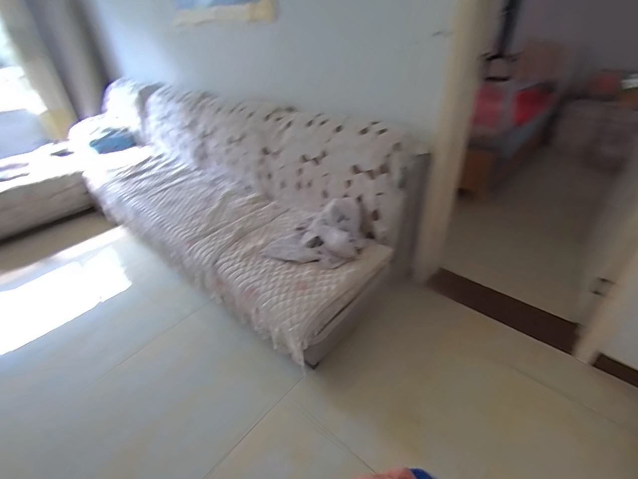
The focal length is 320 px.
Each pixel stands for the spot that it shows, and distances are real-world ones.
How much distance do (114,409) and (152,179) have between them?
1.501 meters

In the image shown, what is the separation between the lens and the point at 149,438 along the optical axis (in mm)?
1501

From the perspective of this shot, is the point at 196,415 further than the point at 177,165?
No

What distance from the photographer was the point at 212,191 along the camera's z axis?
87.13 inches

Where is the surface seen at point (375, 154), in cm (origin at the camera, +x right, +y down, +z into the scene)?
(26.4, -39.9, 151.3)

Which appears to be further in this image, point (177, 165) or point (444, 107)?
point (177, 165)

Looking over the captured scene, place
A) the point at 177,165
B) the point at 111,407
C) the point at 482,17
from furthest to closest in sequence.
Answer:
the point at 177,165
the point at 111,407
the point at 482,17

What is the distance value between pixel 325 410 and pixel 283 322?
0.535m

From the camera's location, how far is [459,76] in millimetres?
1451

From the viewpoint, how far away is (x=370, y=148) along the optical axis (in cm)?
151.9

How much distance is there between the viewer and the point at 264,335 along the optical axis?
5.191ft

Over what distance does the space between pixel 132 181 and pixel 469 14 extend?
2.276 meters

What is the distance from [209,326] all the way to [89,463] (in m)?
0.778

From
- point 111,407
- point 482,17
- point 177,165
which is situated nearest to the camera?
point 482,17

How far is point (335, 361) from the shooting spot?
162.8 centimetres

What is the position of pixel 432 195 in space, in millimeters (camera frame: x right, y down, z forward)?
(608, -235, 1729)

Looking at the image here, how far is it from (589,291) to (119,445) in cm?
245.3

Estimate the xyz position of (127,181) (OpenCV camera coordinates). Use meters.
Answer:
(-1.392, -0.419, 2.352)

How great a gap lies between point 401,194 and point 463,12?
774 mm

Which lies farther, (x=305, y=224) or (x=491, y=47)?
(x=305, y=224)

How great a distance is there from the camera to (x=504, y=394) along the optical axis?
152.3 cm

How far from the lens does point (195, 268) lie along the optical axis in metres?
1.736

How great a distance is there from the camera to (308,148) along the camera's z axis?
1.806m
